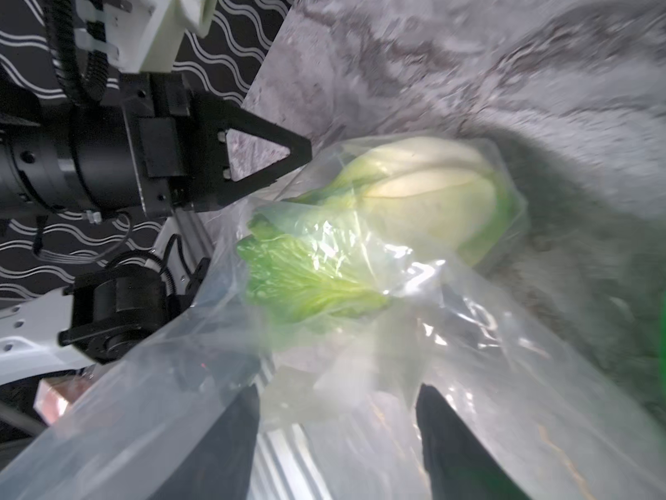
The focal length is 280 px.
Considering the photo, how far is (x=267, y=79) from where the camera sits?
43.5 cm

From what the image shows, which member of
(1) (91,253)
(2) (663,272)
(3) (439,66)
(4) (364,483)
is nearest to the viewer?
(2) (663,272)

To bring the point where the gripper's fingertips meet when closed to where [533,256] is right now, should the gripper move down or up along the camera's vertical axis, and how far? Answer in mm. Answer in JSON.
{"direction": "up", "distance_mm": 45}

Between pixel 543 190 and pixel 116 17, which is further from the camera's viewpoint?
pixel 543 190

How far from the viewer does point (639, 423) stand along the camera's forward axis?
5.60 inches

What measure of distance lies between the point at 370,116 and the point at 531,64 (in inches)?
5.53

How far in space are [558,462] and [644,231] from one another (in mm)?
132

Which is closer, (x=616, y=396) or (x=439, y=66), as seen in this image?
(x=616, y=396)

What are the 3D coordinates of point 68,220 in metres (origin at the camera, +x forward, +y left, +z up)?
(0.493, 0.453, 0.047)

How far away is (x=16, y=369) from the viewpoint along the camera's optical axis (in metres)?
0.239

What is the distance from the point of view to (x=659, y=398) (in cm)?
14.0

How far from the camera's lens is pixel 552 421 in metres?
0.163

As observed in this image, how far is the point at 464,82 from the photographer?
235mm

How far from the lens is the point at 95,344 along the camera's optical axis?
0.257m

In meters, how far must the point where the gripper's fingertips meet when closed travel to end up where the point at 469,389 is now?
0.140

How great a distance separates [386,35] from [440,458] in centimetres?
35.3

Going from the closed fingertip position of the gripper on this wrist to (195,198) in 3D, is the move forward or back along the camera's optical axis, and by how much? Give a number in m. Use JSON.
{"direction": "forward", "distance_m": 0.081}

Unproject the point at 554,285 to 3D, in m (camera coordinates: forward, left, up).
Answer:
(0.173, -0.140, -0.021)

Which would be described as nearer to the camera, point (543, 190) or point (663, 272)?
point (663, 272)

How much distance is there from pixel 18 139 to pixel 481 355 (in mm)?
294

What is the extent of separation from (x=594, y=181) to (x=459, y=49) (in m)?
0.155

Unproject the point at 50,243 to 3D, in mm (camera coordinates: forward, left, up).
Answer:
(495, 487, 10)

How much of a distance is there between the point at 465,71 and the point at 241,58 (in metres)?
0.426

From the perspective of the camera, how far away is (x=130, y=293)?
28.0 cm

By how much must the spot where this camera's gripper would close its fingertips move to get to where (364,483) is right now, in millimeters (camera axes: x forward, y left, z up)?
(131, -22, -125)

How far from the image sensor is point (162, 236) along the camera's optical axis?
569 millimetres

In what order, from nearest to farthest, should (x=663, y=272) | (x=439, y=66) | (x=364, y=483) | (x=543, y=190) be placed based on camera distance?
(x=663, y=272) < (x=543, y=190) < (x=364, y=483) < (x=439, y=66)
